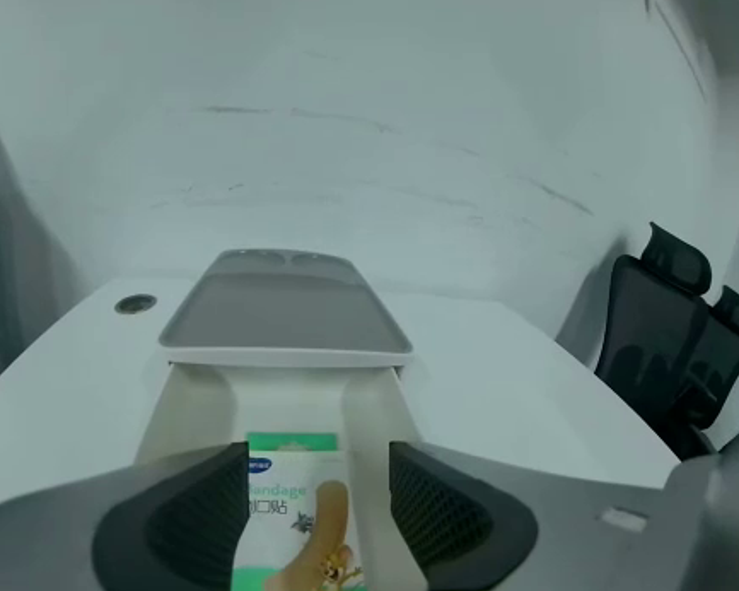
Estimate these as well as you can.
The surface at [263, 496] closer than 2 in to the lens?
no
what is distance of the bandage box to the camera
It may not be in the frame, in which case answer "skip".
approximately 4.0 in
